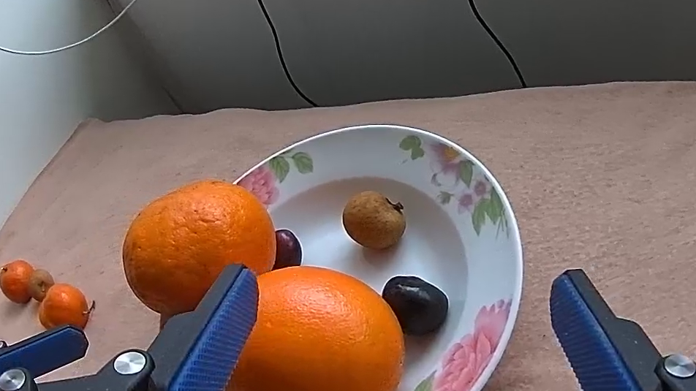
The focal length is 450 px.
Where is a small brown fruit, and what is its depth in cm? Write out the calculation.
Location: (375, 221)
Edge pixels: (345, 206), (402, 235)
Size in pixels = √((402 − 345)² + (235 − 206)²) = 64 px
Physical size ≈ 3.0 cm
Distance = focal length × physical size ÷ size in pixels = 450 × 3.0 ÷ 64 = 21.1 cm
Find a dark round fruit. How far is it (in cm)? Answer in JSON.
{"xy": [416, 300], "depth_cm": 17.4}
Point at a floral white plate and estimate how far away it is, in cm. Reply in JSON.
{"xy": [460, 241], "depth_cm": 19.4}
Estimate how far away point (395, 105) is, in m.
0.307
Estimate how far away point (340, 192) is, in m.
0.242
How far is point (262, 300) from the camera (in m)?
0.143
